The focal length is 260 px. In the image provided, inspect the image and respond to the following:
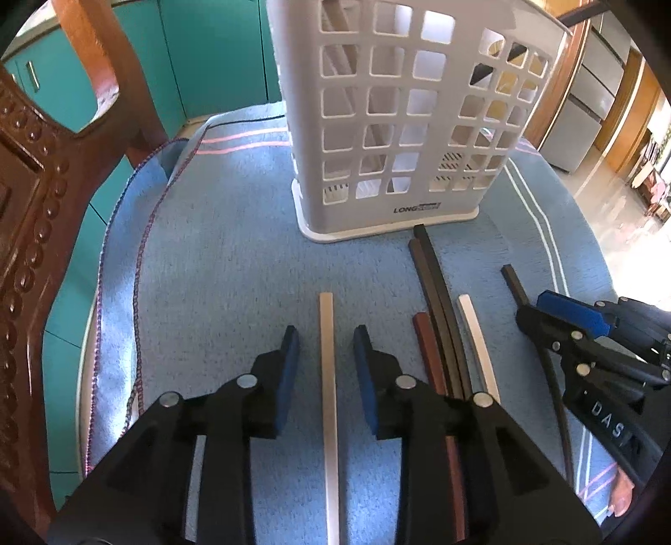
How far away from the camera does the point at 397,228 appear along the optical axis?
16.0 centimetres

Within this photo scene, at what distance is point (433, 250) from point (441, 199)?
3.3 centimetres

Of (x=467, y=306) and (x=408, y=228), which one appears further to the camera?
(x=408, y=228)

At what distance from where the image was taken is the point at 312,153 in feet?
0.340

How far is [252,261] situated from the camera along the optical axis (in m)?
0.148

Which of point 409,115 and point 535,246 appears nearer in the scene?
point 409,115

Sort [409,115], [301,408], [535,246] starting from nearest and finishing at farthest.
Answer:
[409,115]
[301,408]
[535,246]

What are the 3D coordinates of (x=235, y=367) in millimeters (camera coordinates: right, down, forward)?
(-44, 48, 117)

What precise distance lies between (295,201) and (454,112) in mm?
115

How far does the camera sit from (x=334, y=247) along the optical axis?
0.515 ft

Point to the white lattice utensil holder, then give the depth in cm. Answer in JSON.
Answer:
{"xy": [403, 126], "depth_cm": 9.5}

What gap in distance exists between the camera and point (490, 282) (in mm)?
142

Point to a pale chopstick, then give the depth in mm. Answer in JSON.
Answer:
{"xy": [327, 377], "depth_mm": 119}

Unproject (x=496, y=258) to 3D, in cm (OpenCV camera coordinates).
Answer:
(11.9, -0.8, 15.0)

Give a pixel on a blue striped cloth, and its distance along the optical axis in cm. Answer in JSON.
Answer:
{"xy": [218, 260], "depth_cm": 14.5}

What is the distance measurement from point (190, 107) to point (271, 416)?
1346mm

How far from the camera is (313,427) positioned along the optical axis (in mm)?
106

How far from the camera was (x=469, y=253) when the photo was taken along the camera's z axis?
0.501 ft

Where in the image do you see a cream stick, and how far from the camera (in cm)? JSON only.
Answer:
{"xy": [476, 336], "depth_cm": 12.2}

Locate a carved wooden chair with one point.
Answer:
(38, 201)

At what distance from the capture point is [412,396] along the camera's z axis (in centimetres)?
7.0
